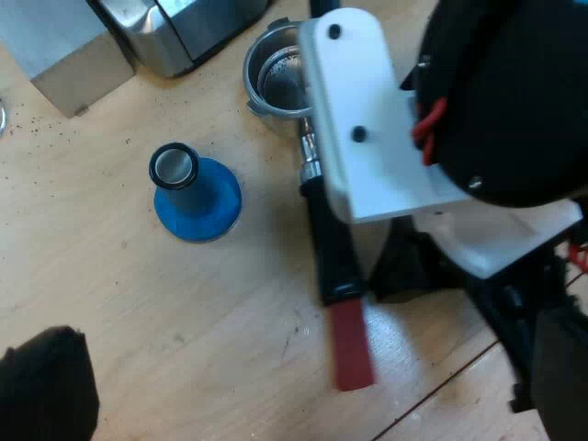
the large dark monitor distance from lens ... not visible
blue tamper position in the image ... (195, 194)
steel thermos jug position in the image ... no steel thermos jug in view
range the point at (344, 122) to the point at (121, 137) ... 21.0 cm
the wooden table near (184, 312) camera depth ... 32.5 cm
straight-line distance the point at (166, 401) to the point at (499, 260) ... 20.2 cm
